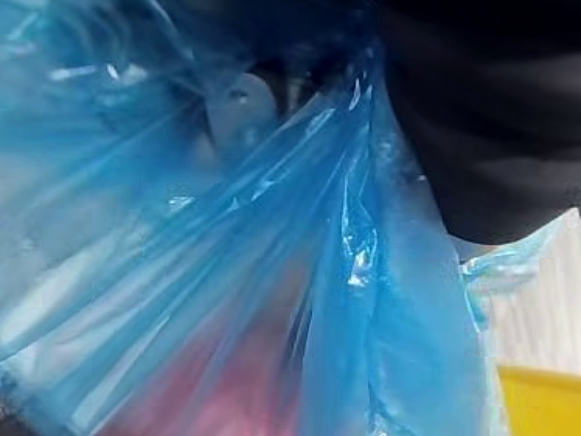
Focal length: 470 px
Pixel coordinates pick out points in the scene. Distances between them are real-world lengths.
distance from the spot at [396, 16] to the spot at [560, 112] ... 3 centimeters
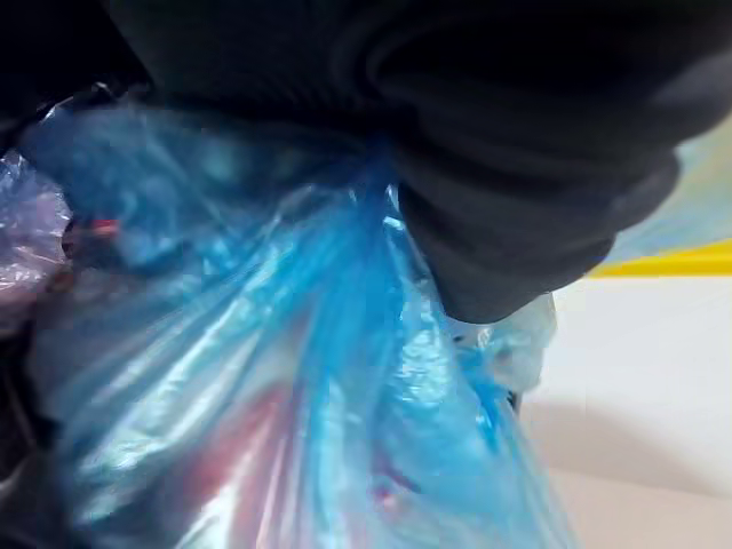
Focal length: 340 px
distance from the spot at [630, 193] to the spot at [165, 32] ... 10 centimeters
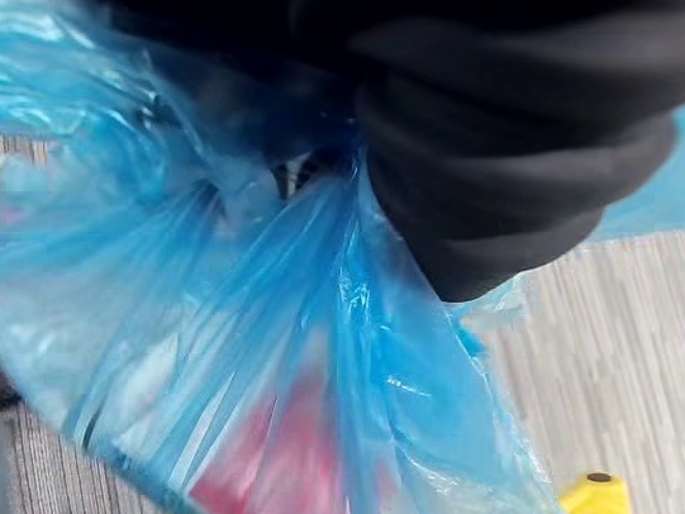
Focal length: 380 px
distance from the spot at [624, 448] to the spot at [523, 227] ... 146 centimeters
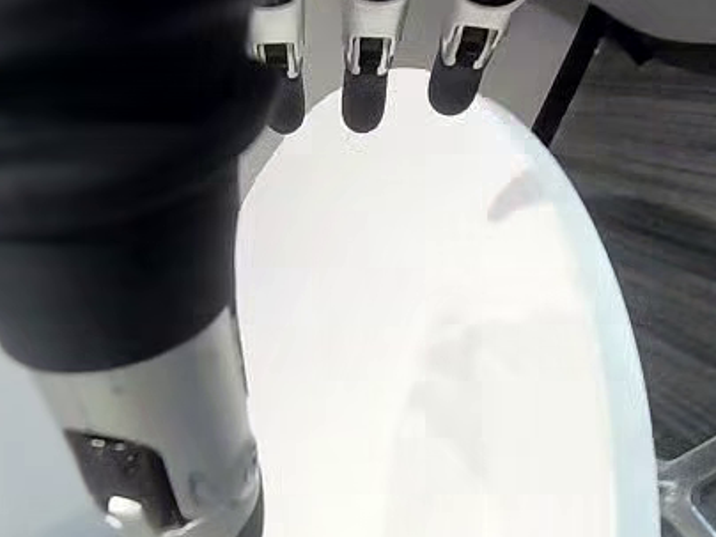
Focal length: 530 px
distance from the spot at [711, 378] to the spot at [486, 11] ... 76 centimeters
